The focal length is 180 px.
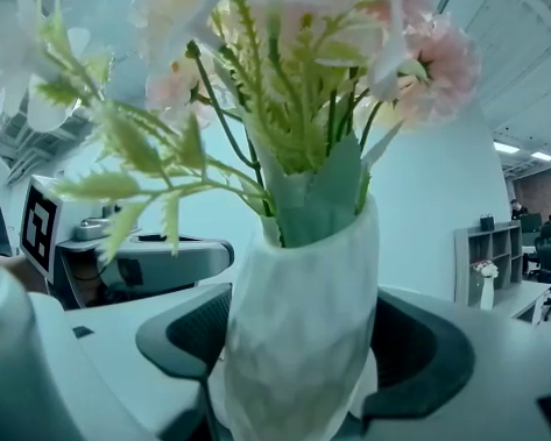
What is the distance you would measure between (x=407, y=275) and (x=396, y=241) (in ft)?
0.838

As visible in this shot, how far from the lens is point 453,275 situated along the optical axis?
903mm

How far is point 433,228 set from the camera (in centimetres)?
96.6

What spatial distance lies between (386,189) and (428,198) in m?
0.357

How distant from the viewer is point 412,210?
1.007 m

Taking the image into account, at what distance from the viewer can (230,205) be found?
4.251 feet

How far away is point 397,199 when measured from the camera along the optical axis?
3.387 feet

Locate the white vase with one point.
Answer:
(298, 283)

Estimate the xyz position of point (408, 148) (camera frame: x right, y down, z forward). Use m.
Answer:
(1.000, -0.545, 1.036)

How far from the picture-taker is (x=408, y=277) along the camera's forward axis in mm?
982

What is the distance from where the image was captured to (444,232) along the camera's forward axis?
0.945 meters

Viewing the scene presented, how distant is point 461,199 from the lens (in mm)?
924

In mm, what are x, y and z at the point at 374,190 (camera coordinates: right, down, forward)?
(673, -202, 1067)

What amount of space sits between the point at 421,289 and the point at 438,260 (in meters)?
0.253

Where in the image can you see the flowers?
(316,62)
